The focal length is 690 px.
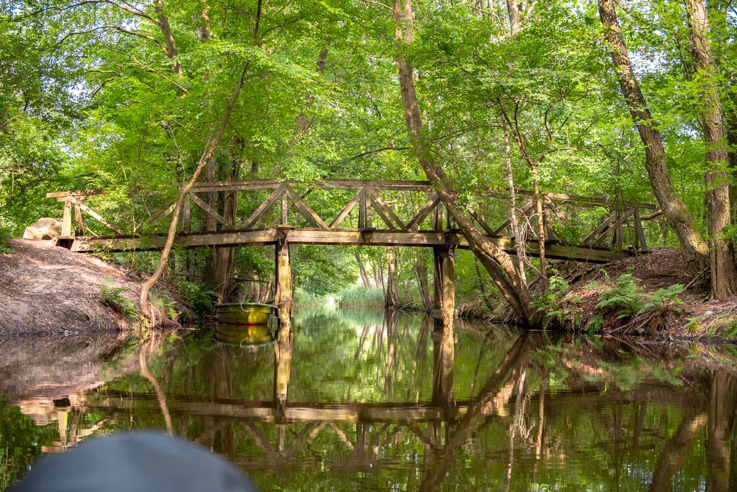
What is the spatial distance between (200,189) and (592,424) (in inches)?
542

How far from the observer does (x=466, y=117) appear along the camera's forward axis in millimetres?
15794

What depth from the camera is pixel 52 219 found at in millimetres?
19702

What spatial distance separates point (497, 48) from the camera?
1411 centimetres

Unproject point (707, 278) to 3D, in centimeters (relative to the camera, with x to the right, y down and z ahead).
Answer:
(684, 65, 1382)

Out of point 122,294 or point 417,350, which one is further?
point 122,294

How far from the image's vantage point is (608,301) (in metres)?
13.9

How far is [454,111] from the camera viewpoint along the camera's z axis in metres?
14.9

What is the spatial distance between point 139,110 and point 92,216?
4.51 meters

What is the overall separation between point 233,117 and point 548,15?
733 cm

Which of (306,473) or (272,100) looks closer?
(306,473)

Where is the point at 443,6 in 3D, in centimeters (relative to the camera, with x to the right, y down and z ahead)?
(204, -656, 1891)

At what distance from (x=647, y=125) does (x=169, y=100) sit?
10614 mm

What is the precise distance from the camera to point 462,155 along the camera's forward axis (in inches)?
835

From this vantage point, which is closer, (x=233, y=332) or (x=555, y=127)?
(x=233, y=332)

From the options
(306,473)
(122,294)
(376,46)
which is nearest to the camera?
(306,473)

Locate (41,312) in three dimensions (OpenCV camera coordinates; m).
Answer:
(-5.78, 1.18, 12.30)

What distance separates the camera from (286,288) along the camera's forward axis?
16934 millimetres

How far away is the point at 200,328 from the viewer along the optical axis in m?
16.3

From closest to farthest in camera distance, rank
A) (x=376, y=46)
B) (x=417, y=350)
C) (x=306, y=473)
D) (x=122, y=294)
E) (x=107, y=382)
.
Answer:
(x=306, y=473), (x=107, y=382), (x=417, y=350), (x=122, y=294), (x=376, y=46)

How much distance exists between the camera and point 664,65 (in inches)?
614

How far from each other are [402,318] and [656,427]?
2234cm

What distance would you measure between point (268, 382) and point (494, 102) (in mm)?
9713
